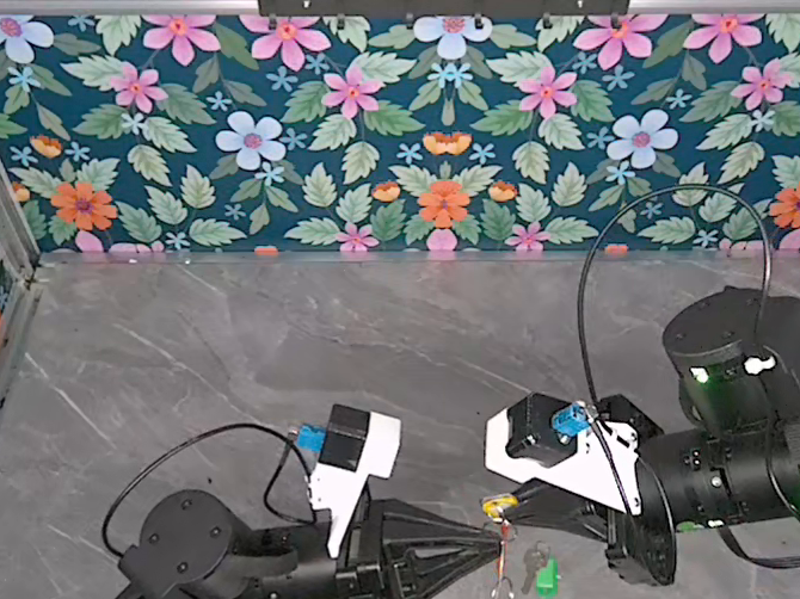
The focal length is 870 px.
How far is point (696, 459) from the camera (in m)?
0.482
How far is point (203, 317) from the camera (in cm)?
116.4
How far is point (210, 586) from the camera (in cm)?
52.6
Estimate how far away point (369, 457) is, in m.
0.538
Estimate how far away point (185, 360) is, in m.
1.121
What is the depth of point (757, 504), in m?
0.463
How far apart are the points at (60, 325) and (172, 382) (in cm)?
20.2
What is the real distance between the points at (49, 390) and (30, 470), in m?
0.113
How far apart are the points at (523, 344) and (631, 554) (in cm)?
67.2
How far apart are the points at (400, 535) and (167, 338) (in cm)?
67.0
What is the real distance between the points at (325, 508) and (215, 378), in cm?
56.7
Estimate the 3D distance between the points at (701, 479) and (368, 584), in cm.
20.9
